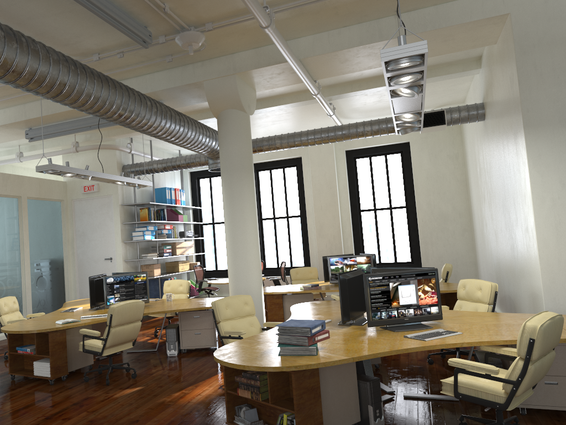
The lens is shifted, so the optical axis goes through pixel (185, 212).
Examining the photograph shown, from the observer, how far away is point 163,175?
46.1ft

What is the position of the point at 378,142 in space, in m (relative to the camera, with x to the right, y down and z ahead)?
(5.05, -1.82, 12.78)

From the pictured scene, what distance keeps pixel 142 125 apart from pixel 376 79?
15.5 ft

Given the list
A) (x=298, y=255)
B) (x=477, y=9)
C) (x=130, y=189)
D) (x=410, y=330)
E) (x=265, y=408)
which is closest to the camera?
(x=265, y=408)

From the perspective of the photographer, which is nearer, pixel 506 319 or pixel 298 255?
pixel 506 319

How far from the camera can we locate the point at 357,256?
361 inches

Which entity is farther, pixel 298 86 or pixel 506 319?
pixel 298 86

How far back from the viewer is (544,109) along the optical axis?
18.3 ft

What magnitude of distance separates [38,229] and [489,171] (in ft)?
30.3

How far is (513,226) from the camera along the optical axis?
268 inches

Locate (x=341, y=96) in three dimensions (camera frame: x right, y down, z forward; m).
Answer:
(2.95, -2.19, 9.27)

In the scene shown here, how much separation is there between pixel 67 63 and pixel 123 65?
2407mm

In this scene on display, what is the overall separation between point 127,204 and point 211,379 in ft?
20.8

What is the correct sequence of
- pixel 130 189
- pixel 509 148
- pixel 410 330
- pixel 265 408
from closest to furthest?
1. pixel 265 408
2. pixel 410 330
3. pixel 509 148
4. pixel 130 189

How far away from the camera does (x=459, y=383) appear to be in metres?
3.73

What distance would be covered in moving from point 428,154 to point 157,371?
9.29 meters

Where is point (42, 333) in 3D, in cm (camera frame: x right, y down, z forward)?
(-192, 163, 662)

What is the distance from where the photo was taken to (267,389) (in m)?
4.06

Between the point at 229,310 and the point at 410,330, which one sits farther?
the point at 229,310

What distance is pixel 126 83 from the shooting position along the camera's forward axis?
26.1 ft

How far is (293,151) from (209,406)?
9786 millimetres

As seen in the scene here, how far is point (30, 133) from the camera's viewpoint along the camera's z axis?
9.42 meters

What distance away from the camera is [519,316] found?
5.00m
